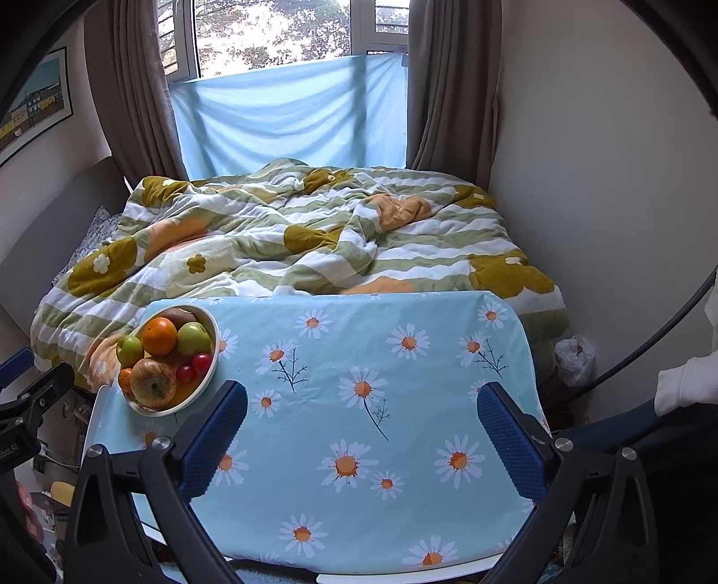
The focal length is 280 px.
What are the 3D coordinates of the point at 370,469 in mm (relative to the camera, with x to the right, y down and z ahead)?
(13, 188, 281)

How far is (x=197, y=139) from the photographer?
118.8 cm

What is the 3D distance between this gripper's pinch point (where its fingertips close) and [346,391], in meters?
0.230

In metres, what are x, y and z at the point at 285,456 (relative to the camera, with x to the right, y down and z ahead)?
(-0.090, 0.180, 0.290)

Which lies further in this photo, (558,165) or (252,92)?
(252,92)

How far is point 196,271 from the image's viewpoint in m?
0.747

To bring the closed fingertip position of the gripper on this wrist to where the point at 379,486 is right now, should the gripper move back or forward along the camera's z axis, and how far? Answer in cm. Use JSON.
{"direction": "forward", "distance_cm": 13.8}

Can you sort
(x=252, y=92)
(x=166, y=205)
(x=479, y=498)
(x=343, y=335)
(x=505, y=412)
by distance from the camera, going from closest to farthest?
(x=505, y=412) → (x=479, y=498) → (x=343, y=335) → (x=166, y=205) → (x=252, y=92)

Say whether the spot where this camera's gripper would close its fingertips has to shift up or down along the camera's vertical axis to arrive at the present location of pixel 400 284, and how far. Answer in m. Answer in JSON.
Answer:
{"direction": "up", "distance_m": 0.092}

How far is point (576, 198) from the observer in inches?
24.53

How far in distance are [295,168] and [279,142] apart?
13.08 inches

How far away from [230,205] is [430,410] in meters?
0.956

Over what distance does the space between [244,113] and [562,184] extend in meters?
1.532

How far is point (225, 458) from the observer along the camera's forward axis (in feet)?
0.922

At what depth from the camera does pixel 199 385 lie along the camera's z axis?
30.8 centimetres

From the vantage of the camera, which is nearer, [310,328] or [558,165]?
[310,328]

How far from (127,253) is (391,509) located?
106.5cm

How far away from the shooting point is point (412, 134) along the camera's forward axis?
1194 mm

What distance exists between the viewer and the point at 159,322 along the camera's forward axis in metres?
0.310

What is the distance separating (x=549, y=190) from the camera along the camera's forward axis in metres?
0.753

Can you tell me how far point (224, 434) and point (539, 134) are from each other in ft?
3.911

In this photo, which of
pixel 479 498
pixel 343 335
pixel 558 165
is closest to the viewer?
pixel 479 498

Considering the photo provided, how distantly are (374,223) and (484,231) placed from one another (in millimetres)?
370

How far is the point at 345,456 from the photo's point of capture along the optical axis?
0.292 metres

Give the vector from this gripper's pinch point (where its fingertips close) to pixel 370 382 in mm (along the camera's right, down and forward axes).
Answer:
(14, 62, 226)

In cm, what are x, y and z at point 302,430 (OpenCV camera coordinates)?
(-7.1, 15.2, 31.3)
